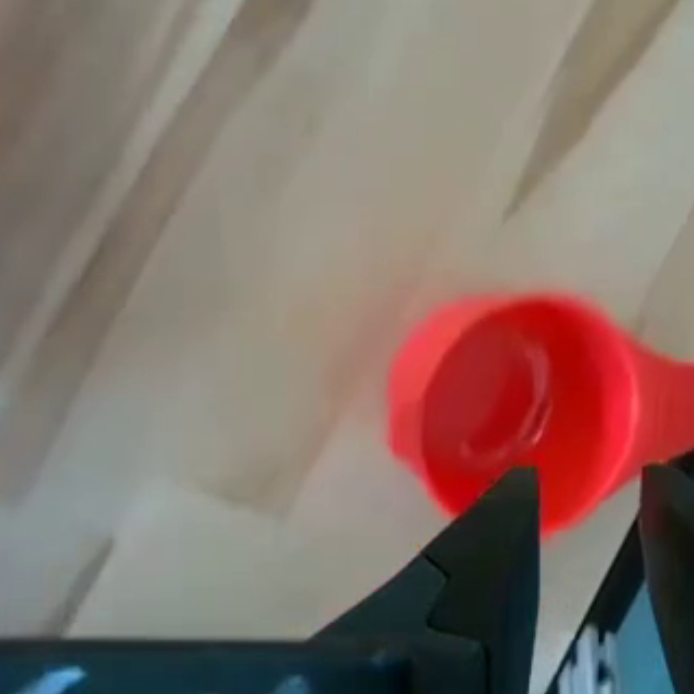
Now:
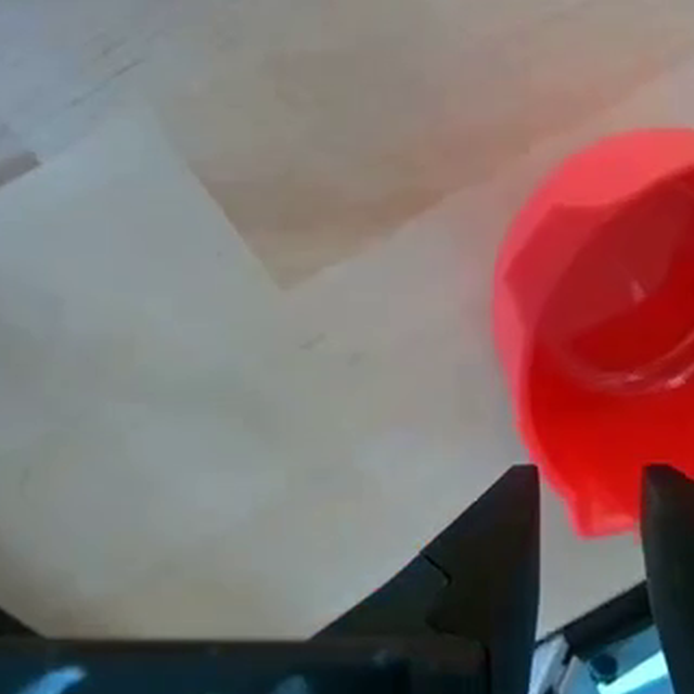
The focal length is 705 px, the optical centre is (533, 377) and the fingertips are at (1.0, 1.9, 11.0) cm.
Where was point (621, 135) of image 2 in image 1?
[420, 324]
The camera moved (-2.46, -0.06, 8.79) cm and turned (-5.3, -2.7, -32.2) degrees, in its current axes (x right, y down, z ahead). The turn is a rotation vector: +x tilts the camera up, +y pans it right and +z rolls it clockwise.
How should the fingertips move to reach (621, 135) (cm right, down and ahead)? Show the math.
In image 1: (420, 324)
Lens distortion: small
Without the rotation = (420, 324) rotated by (5.3, 2.7, 32.2) degrees = (515, 218)
Disparity in x = 515 - 621 = -106 px
Pixels from centre = 515 - 533 = -18 px
Depth = (focal length × move right - pixels from centre × move ahead) / disparity = (705 × (-2.46) - (-18) × 8.79) / (-106) = (-1734.3 - (-158.22)) / (-106) = -1576.08 / (-106) = 14.9 cm
Right of the camera = (x - centre x) × depth / focal length = (621 - 533) × 14.9 / 705 = 1.9 cm
Down from the camera = (y - centre y) × depth / focal length = (135 - 377) × 14.9 / 705 = -5.1 cm
Offset = (right, down, depth) - fingertips = (1.9, -5.1, 14.9) - (1.0, 1.9, 11.0) = (0.9, -7.0, 3.9) cm
Between the fingers? no
